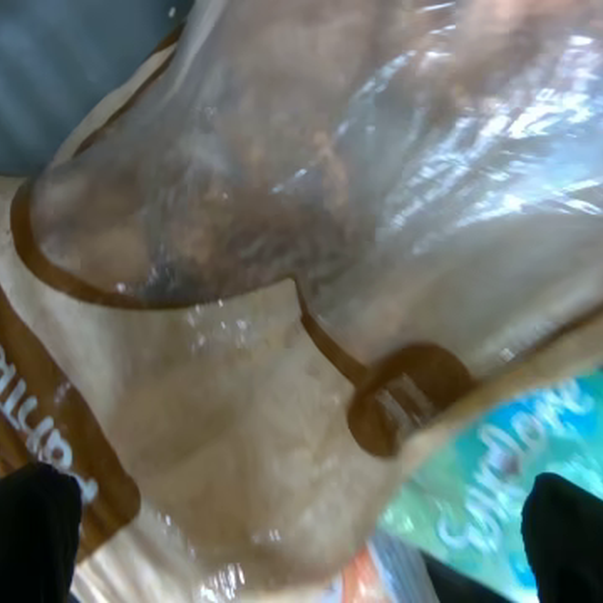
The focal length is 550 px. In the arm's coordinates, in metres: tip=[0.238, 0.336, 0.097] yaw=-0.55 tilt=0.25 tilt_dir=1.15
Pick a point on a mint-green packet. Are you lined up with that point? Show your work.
Mint-green packet: pixel (583, 429)
Going straight down, the gripper lands at: (293, 469)
Error right in the picture ≈ 0.057 m
Error up in the picture ≈ 0.006 m
Picture right, in the arm's axes = (cos(yaw), sin(yaw)) = (cos(-0.55), sin(-0.55)) = (0.853, -0.523)
Picture up, in the arm's axes = (-sin(yaw), cos(yaw)) = (0.523, 0.853)
Move = error right × picture right + error up × picture up = 0.057 × (0.853, -0.523) + 0.006 × (0.523, 0.853) = (0.052, -0.025) m
New position = tip + move = (0.238, 0.336) + (0.052, -0.025) = (0.290, 0.311) m
Length of the move = √(0.052² + (-0.025)²) = 0.058 m
Lined up (within 0.02 m)? 0.058 ≥ 0.02, so no
